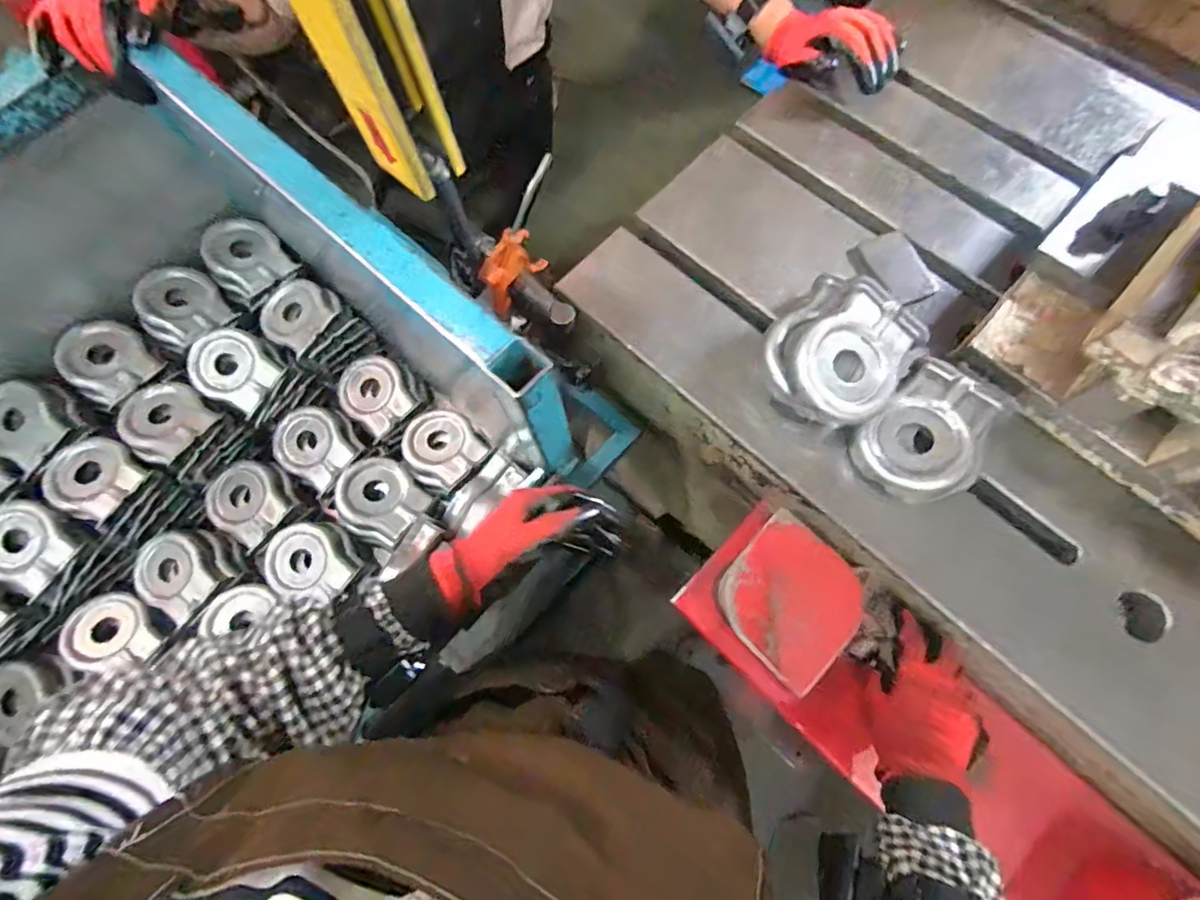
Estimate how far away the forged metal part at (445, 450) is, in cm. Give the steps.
Edge pixels: (414, 418), (466, 477)
Actual size ≈ 10.9 cm
Apparent size = √((466 − 414)² + (477 − 418)²) = 79 px
Focal length ≈ 550 px
Depth = focal length × actual size / apparent size = 550 × 10.9 / 79 = 75.9 cm
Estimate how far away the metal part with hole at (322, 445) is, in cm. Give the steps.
Edge pixels: (283, 418), (343, 470)
Actual size ≈ 11.2 cm
Apparent size = √((343 − 283)² + (470 − 418)²) = 79 px
Depth = focal length × actual size / apparent size = 550 × 11.2 / 79 = 78.0 cm
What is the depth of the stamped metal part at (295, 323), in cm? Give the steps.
Edge pixels: (320, 286), (272, 342)
Actual size ≈ 10.3 cm
Apparent size = √((320 − 272)² + (342 − 286)²) = 74 px
Depth = focal length × actual size / apparent size = 550 × 10.3 / 74 = 76.6 cm
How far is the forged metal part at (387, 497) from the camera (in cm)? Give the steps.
Edge pixels: (343, 471), (407, 529)
Actual size ≈ 11.9 cm
Apparent size = √((407 − 343)² + (529 − 471)²) = 86 px
Depth = focal length × actual size / apparent size = 550 × 11.9 / 86 = 76.1 cm
